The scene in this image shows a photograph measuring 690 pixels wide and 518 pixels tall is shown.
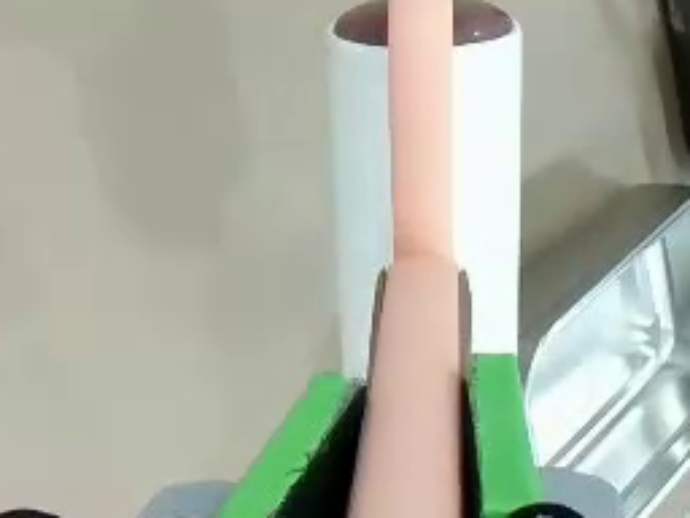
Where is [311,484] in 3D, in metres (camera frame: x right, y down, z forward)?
(-0.005, 0.030, 0.126)

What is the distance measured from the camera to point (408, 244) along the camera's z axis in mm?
175

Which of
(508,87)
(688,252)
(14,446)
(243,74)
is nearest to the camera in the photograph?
(508,87)

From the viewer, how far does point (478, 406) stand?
0.439 ft

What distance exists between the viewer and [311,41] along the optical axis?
0.34m

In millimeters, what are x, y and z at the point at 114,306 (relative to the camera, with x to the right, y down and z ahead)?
(-74, 16, 309)

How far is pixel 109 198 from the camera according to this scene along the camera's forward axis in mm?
302

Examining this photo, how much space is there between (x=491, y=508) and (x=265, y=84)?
0.796ft

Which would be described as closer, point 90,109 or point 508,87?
point 508,87

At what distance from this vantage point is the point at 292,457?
0.13 m

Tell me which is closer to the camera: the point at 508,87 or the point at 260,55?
the point at 508,87

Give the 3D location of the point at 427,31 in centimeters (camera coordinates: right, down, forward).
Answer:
(1.4, -4.0, 16.8)

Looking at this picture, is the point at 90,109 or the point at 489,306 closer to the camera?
the point at 489,306

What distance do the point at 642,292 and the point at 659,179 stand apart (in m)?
0.06

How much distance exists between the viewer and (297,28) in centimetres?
33.8

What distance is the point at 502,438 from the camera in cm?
12.6

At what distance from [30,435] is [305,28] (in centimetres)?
16.8

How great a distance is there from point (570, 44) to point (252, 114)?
17.9 centimetres

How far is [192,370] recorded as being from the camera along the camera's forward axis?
33.1 cm

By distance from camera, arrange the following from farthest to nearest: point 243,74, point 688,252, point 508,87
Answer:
point 688,252
point 243,74
point 508,87

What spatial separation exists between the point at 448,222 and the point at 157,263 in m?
0.16

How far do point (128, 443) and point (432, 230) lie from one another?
182 mm

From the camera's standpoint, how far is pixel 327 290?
36.5 cm
